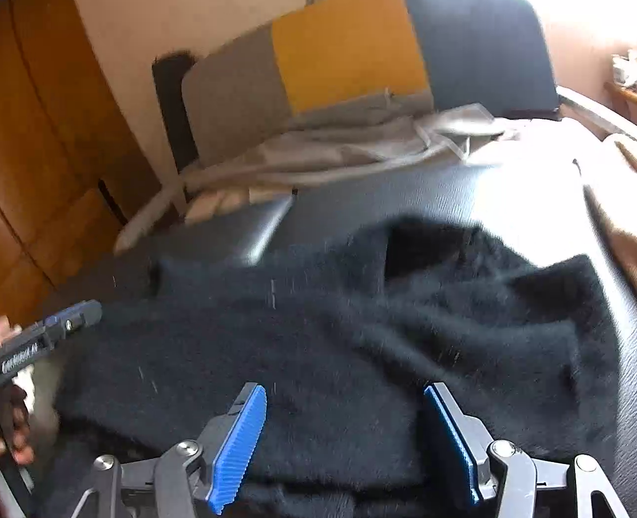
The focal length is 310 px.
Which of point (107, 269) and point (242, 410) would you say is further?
point (107, 269)

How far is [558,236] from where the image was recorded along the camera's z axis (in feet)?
0.611

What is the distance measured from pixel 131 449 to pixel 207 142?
3.225 feet

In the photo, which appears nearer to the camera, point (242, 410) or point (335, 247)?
point (242, 410)

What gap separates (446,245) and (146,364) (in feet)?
0.683

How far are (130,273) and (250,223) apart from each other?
225 millimetres

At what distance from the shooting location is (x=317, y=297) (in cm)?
17.4

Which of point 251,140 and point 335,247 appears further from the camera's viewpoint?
point 251,140

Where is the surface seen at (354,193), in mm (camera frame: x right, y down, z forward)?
(39, -74, 333)

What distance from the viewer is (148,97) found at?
1052mm

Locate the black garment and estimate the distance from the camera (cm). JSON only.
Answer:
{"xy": [344, 335], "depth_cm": 14.6}

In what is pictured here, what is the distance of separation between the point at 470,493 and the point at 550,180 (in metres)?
0.315

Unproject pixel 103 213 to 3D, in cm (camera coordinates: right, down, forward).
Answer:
(-88.7, -22.1, 102.5)

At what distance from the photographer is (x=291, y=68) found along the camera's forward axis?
748 mm

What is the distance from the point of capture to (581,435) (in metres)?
0.068

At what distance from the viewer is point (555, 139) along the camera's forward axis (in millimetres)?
457

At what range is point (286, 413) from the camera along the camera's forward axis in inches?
4.79

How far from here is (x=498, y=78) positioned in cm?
59.3

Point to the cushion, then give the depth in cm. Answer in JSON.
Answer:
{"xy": [359, 43], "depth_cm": 66.5}
